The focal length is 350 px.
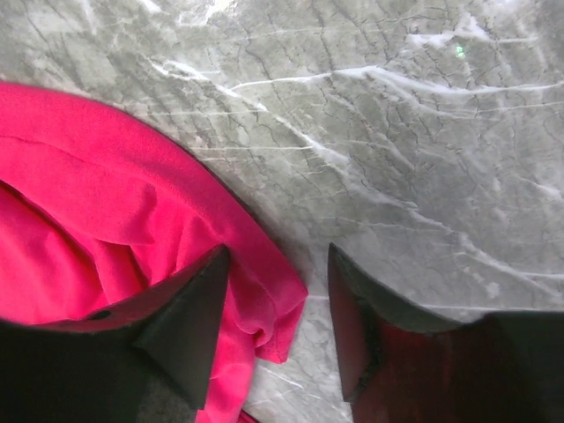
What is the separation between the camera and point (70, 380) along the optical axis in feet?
0.159

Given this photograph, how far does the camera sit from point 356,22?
0.106 metres

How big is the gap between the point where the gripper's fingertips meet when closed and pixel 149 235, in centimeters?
5.9

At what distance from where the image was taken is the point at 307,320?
0.186 metres

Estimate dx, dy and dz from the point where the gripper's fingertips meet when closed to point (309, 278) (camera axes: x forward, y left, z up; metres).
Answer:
(0.020, -0.015, -0.015)

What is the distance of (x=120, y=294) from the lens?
0.172m

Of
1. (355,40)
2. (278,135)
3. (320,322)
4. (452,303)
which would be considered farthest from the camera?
(320,322)

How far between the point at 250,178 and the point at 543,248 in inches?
4.66

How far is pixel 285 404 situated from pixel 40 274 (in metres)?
0.175

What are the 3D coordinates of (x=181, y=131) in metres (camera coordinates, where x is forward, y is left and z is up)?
(0.140, 0.043, 0.032)

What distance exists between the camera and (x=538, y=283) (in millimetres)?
142

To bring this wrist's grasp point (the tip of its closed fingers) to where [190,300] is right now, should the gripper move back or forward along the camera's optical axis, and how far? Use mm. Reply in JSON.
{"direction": "back", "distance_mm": 57}

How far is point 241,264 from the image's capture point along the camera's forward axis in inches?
5.78

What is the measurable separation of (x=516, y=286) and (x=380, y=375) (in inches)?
4.59

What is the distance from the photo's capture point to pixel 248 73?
0.122 metres

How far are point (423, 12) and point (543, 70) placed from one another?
1.56 inches

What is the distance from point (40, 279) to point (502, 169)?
230 mm

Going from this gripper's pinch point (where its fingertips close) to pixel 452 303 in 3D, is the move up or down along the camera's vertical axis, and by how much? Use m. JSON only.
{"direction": "down", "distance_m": 0.024}

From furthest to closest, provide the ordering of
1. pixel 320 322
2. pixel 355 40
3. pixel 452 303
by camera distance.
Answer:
1. pixel 320 322
2. pixel 452 303
3. pixel 355 40

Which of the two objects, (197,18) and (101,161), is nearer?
(197,18)

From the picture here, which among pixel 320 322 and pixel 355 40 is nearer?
pixel 355 40

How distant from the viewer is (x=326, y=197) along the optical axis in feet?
0.466

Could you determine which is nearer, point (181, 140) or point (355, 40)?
point (355, 40)

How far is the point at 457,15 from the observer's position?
0.099 metres

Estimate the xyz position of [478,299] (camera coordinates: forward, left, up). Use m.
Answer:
(0.153, -0.084, -0.040)

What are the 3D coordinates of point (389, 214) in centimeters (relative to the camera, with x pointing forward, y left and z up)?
(14.0, -4.0, -0.2)
